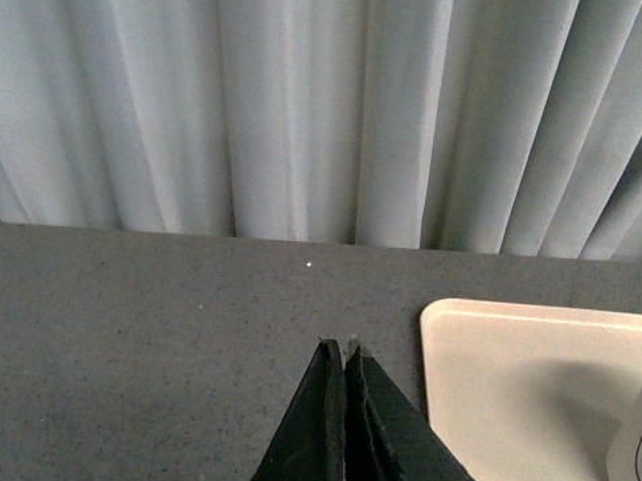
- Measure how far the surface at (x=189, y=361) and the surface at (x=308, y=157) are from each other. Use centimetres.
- Approximately 23.3 centimeters.
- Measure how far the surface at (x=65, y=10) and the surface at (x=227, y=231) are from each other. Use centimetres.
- Approximately 27.0 centimeters.
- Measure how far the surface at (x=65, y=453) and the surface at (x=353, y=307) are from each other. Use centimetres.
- Approximately 25.9 centimeters.
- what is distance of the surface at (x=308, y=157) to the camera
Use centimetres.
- Roughly 53.7 centimeters from the viewpoint.
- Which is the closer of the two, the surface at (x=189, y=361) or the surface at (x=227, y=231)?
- Closer: the surface at (x=189, y=361)
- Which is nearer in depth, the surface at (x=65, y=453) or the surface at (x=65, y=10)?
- The closer one is the surface at (x=65, y=453).
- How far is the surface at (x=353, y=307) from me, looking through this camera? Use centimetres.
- I'd say 48.8 centimeters.
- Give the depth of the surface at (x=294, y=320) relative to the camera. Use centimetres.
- 47.0 centimeters from the camera.
